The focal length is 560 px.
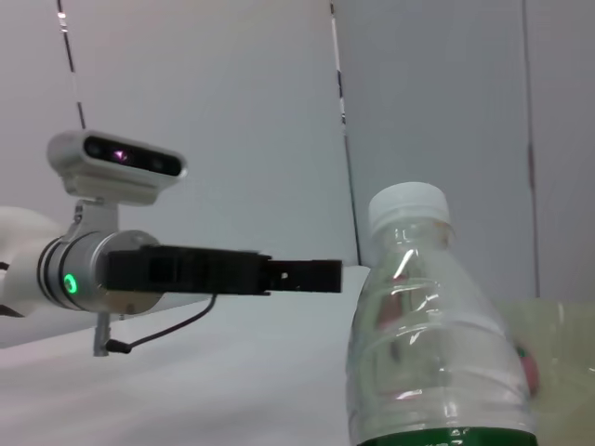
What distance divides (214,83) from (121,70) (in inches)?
5.04

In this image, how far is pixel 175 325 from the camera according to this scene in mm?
760

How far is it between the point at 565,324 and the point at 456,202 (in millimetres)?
207

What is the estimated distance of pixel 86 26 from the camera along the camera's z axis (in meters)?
0.742

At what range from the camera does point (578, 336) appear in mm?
525

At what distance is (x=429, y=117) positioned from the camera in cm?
70.6

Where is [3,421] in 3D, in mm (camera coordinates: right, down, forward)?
(-295, 194, 556)

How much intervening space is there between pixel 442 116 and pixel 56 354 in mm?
564

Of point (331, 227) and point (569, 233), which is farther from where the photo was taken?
point (331, 227)

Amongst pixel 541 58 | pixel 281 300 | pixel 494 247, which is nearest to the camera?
pixel 541 58

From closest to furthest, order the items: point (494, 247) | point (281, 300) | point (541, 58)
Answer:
1. point (541, 58)
2. point (494, 247)
3. point (281, 300)

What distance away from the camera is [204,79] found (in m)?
0.814

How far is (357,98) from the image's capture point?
85.9 centimetres

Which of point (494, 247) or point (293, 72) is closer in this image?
point (494, 247)

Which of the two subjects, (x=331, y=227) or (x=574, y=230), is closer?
(x=574, y=230)

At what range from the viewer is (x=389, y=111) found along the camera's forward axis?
789 mm

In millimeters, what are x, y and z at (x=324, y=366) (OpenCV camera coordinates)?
(22, 151, 598)

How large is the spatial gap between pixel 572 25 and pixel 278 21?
46.1 cm

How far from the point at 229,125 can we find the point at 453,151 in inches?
13.25

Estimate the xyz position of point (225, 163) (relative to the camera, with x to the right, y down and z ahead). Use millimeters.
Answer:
(-118, -91, 846)

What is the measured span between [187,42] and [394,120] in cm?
31.0

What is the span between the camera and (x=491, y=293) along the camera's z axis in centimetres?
66.9

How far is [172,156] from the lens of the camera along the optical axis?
40.1 centimetres
